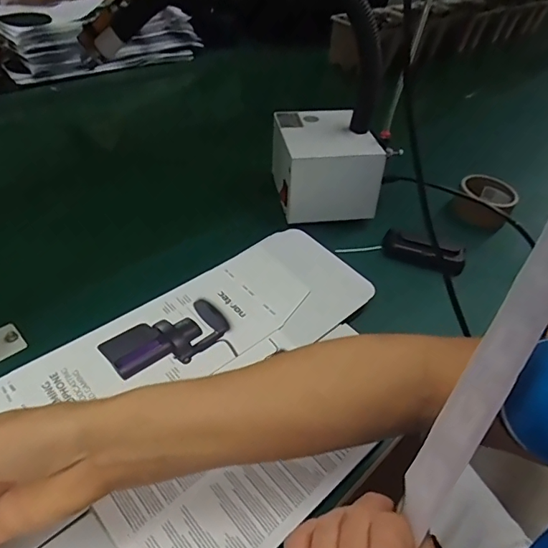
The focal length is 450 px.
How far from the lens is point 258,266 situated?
20.79 inches

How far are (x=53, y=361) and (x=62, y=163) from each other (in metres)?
0.96

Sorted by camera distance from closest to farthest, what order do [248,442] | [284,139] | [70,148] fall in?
[248,442] → [284,139] → [70,148]

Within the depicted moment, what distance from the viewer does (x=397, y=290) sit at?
0.61 m

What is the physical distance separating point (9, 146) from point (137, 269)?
1.483 feet

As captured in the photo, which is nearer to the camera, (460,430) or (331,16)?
(460,430)

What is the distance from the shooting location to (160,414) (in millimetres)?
269

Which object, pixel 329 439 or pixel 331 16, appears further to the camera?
pixel 331 16

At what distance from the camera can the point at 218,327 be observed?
46.8cm

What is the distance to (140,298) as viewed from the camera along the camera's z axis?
50.71 inches

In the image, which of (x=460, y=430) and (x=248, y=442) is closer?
(x=460, y=430)

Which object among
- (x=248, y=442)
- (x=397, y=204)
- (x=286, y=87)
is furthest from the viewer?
(x=286, y=87)

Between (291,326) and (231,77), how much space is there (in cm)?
97.7

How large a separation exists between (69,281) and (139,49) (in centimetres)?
64.2

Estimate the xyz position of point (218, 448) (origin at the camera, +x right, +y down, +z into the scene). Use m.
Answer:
(-0.034, 0.108, 0.276)

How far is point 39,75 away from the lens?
91.6 centimetres

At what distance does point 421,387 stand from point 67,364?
1.026 feet

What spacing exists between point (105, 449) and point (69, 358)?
7.52 inches

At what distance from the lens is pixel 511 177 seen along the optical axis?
1.38 meters

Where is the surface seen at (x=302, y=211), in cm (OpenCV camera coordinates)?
(3.9, -8.7, 62.8)

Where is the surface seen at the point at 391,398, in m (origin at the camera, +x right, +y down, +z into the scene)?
(0.076, 0.081, 0.294)

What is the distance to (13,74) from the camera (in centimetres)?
89.4

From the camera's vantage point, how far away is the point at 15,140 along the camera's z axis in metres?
1.15
